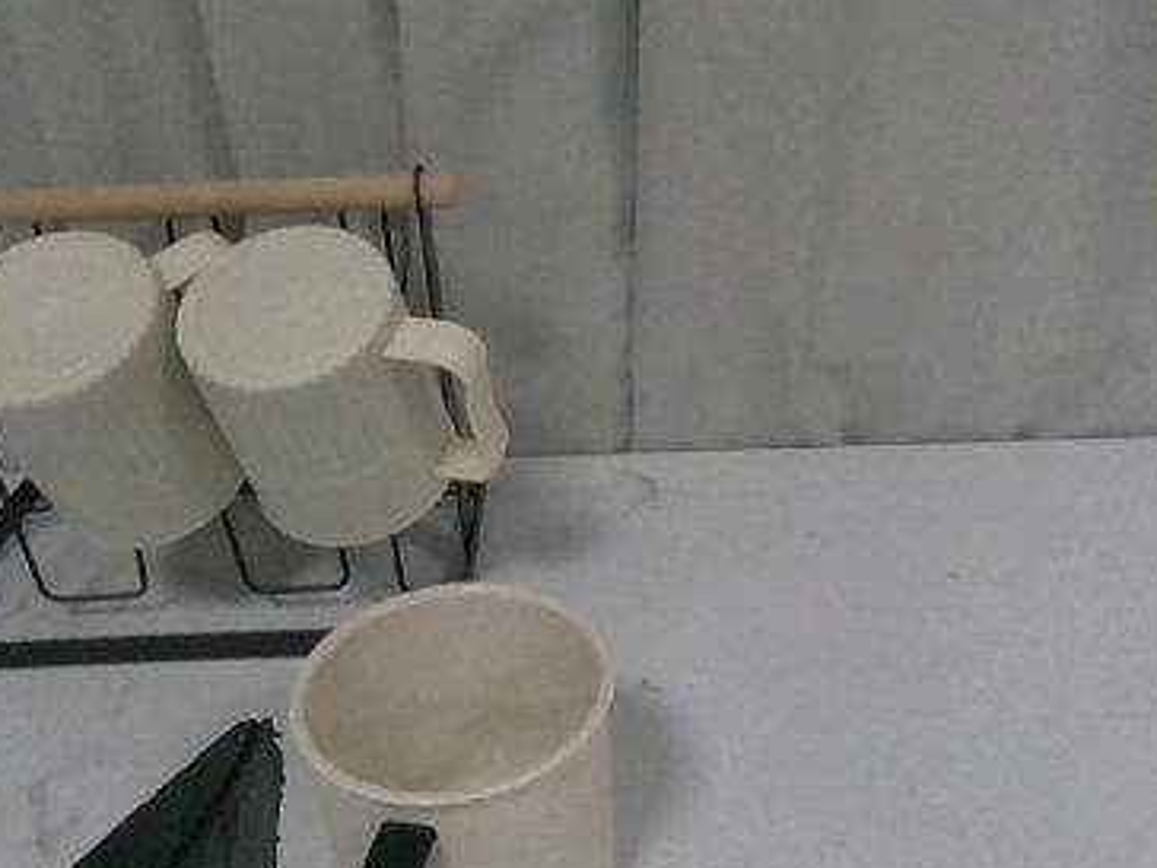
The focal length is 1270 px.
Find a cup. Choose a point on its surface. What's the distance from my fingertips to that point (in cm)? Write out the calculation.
Where the fingertips would meet: pixel (742, 729), depth: about 10.0 cm
Cup: pixel (446, 716), depth: about 42.8 cm
Forward = object depth - fingertip depth = 42.8 - 10.0 = 32.8 cm
Right of the fingertips: about -7.4 cm
Down from the fingertips: about 7.0 cm
Straight-line distance = sqrt(forward^2 + right^2 + down^2) = sqrt(32.8^2 + (-7.4)^2 + 7.0^2) = 34.3 cm
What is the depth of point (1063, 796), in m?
0.434
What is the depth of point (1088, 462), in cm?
61.9
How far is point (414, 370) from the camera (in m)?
0.433
